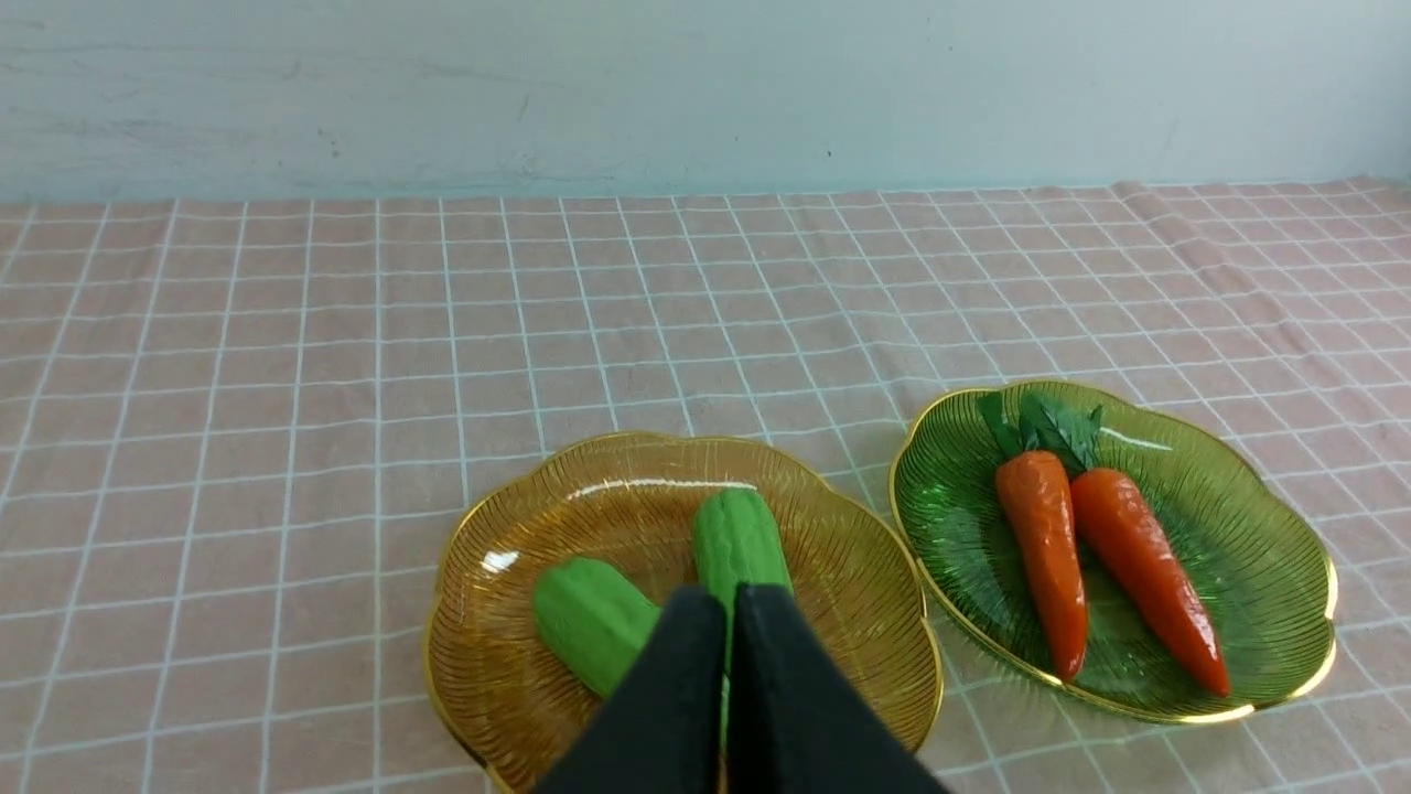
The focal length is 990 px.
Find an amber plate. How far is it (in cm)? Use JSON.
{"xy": [861, 617], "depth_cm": 52.9}
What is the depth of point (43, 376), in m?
0.601
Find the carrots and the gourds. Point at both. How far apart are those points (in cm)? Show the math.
Carrots: pixel (1043, 553), depth ≈ 55.3 cm
Gourds: pixel (589, 617), depth ≈ 46.5 cm
Gap across the image ≈ 24.2 cm
Depth gap = 55.3 - 46.5 = 8.8 cm
Total distance = sqrt(gap across the image^2 + depth gap^2) = sqrt(24.2^2 + 8.8^2) = 25.8 cm
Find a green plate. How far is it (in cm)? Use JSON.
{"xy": [1258, 539], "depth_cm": 58.9}
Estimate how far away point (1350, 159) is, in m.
1.030
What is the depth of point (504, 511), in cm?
52.0
